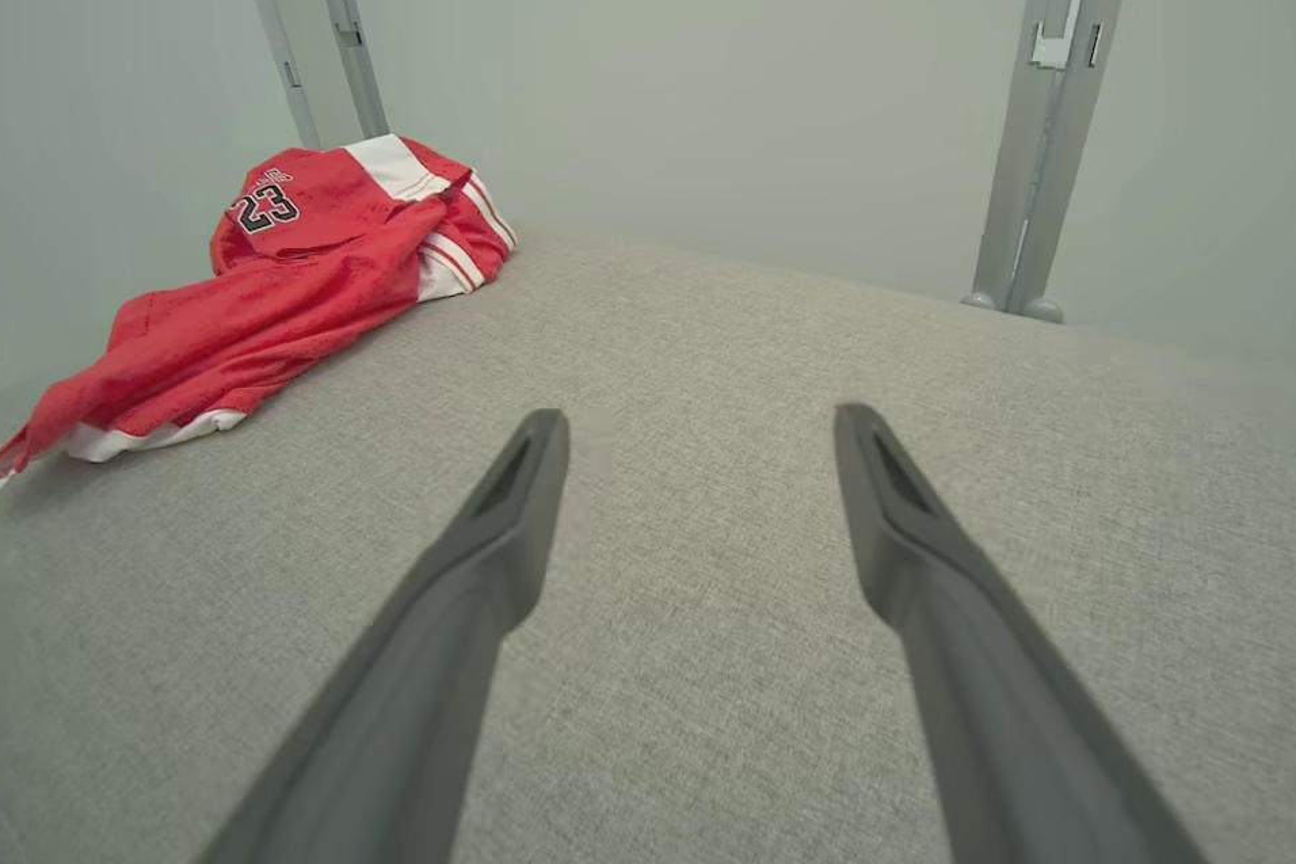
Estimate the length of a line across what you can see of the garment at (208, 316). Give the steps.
Real size: about 30.2 cm
Opposite edges: (30, 418), (468, 169)
Apparent size = sqrt((468 - 30)^2 + (418 - 169)^2) = 504 px
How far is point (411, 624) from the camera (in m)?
0.07
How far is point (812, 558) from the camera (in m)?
0.24
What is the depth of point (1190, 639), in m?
0.21
